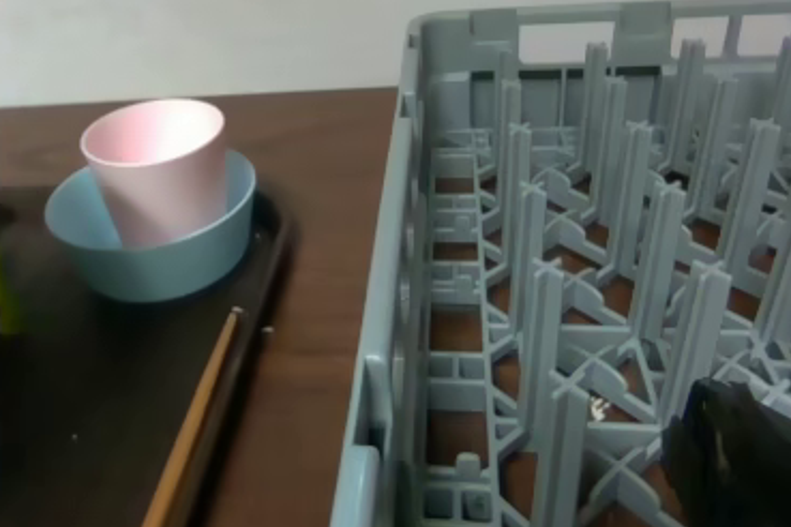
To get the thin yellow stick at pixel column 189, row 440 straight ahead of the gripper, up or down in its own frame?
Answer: down
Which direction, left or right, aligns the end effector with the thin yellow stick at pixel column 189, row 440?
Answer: left
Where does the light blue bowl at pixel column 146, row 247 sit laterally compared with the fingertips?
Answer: 9.0 centimetres to the left
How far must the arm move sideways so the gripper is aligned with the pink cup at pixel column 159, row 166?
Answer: 8.1 centimetres to the left
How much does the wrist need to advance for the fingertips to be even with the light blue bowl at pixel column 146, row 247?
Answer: roughly 23.4 centimetres
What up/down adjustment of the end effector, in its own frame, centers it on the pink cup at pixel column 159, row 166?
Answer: 5.8 centimetres down
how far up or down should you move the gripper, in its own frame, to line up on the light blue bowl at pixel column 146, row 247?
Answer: 9.9 centimetres down
